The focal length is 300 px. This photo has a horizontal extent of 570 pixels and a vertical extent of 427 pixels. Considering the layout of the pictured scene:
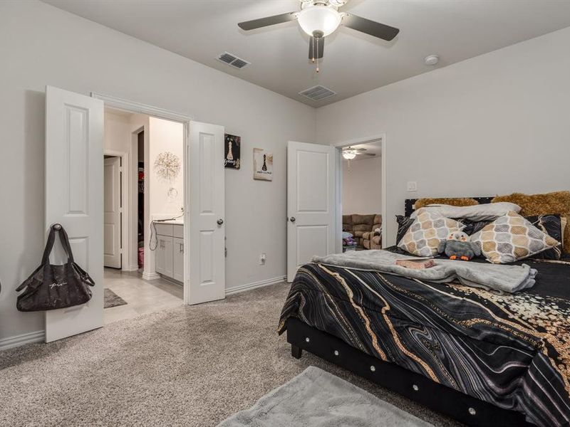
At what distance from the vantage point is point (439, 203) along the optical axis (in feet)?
10.4

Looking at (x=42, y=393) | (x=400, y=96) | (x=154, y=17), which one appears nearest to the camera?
(x=42, y=393)

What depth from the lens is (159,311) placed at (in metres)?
3.12

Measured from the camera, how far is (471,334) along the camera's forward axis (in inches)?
46.8

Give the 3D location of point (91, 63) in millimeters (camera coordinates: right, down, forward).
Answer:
(-1738, -1352, 2741)

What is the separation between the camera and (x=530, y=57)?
2788 mm

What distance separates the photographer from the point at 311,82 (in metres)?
3.88

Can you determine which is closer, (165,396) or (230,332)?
(165,396)

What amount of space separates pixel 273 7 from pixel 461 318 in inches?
103

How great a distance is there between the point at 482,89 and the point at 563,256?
188 centimetres

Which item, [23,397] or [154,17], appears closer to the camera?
[23,397]

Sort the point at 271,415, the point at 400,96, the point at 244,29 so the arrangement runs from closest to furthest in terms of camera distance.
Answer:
1. the point at 271,415
2. the point at 244,29
3. the point at 400,96

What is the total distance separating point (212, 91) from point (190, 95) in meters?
0.30

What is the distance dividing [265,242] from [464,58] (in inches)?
127

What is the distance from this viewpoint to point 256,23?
7.00 ft

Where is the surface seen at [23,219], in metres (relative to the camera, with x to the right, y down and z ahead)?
(-2.05, 0.05, 2.40)

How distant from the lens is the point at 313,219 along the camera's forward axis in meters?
4.35

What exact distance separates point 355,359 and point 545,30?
11.1 feet

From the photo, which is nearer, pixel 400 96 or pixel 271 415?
pixel 271 415

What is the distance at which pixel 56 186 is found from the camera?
244 centimetres

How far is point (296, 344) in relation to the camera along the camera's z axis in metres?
2.01

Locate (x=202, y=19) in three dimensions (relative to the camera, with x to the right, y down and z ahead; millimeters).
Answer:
(-727, -1726, 2660)

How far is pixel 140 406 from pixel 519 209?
320cm
